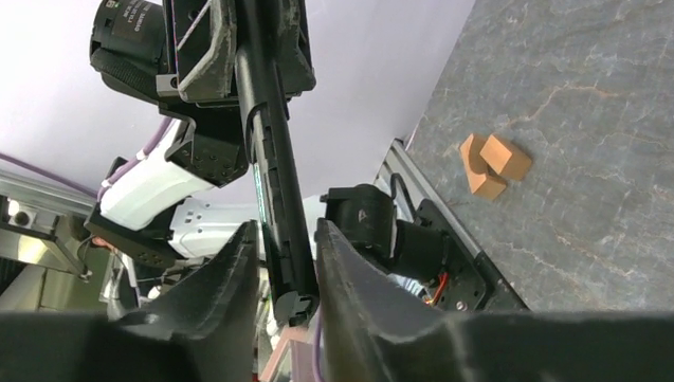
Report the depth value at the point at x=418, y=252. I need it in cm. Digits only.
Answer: 51.2
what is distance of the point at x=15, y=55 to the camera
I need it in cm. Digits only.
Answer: 66.1
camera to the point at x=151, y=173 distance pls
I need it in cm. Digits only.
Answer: 42.3
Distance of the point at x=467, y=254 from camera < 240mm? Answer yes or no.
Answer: No
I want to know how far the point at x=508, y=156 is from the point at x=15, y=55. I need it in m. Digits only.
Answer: 0.722
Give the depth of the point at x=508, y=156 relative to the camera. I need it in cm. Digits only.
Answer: 45.4
